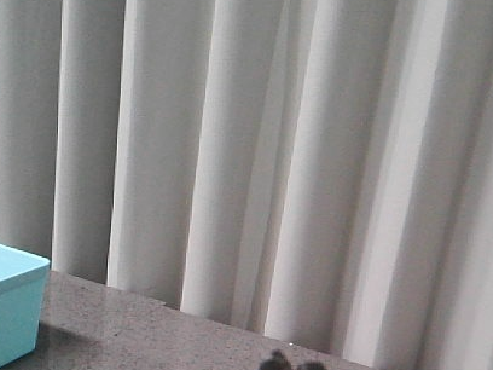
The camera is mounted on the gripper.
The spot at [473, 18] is 41 cm above the table.
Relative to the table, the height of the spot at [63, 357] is 0 cm.
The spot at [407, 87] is 33 cm above the table.
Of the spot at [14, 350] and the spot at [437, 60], the spot at [437, 60] is higher.
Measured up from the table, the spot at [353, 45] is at 37 cm.
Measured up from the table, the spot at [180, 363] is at 0 cm.
